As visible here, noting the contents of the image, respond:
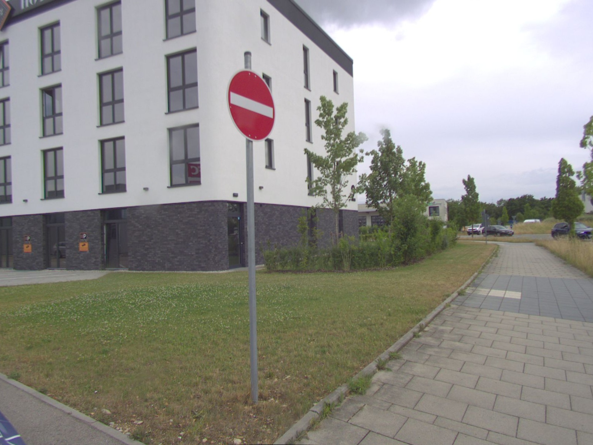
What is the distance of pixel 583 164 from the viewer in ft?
54.4

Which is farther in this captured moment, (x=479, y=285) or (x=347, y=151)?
(x=347, y=151)

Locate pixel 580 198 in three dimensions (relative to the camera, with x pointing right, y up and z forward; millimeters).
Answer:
(18663, 1535, 25441)

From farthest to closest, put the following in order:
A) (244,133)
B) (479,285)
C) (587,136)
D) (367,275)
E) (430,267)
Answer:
(587,136) → (430,267) → (367,275) → (479,285) → (244,133)

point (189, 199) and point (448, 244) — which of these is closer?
point (189, 199)

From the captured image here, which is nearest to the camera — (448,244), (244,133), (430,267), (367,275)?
(244,133)

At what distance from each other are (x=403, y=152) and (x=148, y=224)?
45.4 feet

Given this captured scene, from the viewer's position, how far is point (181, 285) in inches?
421

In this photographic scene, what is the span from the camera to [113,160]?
17148 mm

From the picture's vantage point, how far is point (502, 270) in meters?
12.9

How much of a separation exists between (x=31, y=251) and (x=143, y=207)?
7902 millimetres

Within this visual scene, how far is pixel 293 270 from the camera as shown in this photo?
13866mm

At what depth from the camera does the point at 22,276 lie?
54.5 feet

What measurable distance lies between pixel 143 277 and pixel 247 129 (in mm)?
12485

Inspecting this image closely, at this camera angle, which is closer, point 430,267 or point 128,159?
point 430,267

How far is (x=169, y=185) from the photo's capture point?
1599 centimetres

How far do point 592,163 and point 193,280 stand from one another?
1708 centimetres

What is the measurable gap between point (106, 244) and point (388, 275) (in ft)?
44.1

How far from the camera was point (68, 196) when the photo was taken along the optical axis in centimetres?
1794

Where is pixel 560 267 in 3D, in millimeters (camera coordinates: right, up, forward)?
(9336, -1552, 13686)

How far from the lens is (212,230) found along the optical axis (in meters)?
15.2

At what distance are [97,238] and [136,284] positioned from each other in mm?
7061

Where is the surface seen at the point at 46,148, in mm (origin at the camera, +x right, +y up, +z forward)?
(-12998, 3743, 18483)
